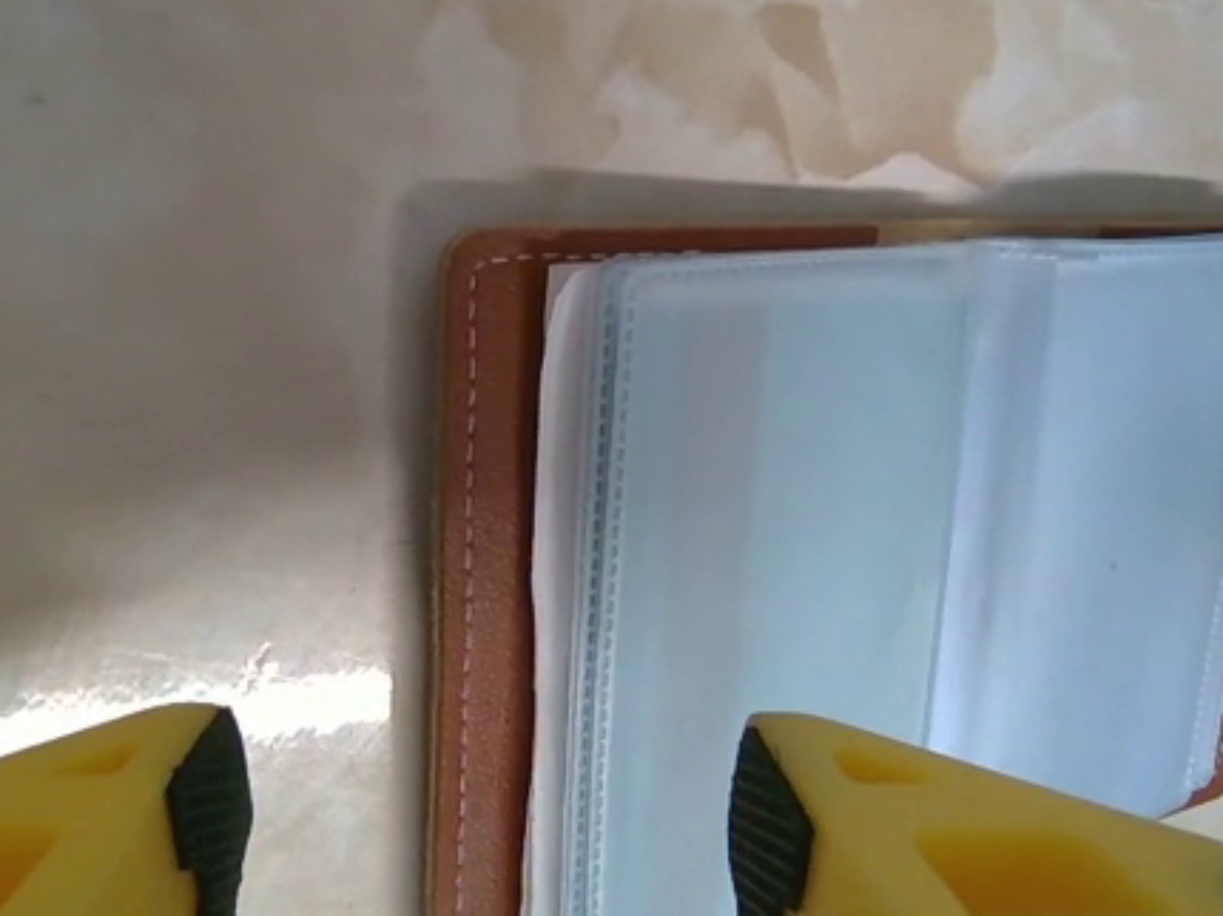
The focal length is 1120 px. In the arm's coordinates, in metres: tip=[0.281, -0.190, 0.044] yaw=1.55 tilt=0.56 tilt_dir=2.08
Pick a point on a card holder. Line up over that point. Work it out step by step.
Card holder: pixel (493, 601)
Spot straight below the gripper: (347, 623)
Error right in the image ≈ 0.014 m
Error up in the image ≈ 0.002 m
Image right, in the arm's axes = (cos(yaw), sin(yaw)) = (cos(1.55), sin(1.55)) = (0.021, 1.000)
Image up, in the arm's axes = (-sin(yaw), cos(yaw)) = (-1.000, 0.021)
Move = error right × image right + error up × image up = 0.014 × (0.021, 1.000) + 0.002 × (-1.000, 0.021) = (-0.002, 0.014) m
Target = tip + move = (0.281, -0.190) + (-0.002, 0.014) = (0.279, -0.176) m
Length of the move = √((-0.002)² + 0.014²) = 0.014 m
Already lined up (within 0.02 m)? 0.014 < 0.02, so yes
